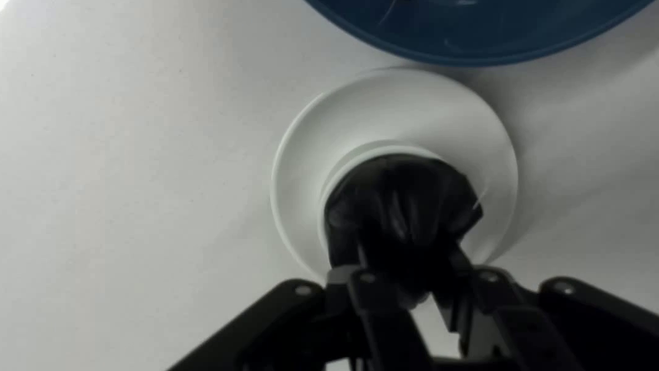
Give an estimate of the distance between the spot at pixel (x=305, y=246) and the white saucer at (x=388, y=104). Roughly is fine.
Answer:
~8 cm.
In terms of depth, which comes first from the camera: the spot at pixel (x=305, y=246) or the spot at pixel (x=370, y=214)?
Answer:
The spot at pixel (x=370, y=214).
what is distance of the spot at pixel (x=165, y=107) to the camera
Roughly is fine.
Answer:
~23 cm.
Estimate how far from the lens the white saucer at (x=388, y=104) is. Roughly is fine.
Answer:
~21 cm.
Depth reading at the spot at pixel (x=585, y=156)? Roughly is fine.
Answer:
~23 cm.
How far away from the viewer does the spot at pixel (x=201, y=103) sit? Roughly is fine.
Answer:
~23 cm.
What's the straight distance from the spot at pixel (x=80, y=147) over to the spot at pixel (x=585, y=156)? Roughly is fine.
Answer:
~26 cm.
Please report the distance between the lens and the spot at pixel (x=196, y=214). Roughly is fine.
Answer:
~25 cm.
